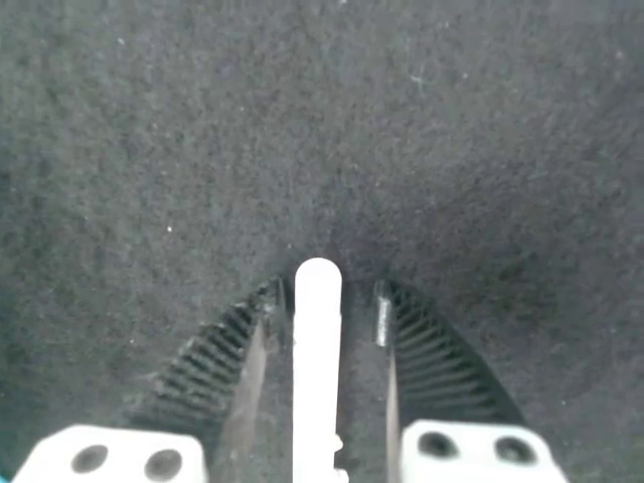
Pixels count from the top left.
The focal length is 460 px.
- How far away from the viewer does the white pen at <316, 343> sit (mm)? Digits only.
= 119
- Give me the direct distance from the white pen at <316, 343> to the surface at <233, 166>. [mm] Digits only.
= 50
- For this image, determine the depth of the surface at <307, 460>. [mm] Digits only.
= 137
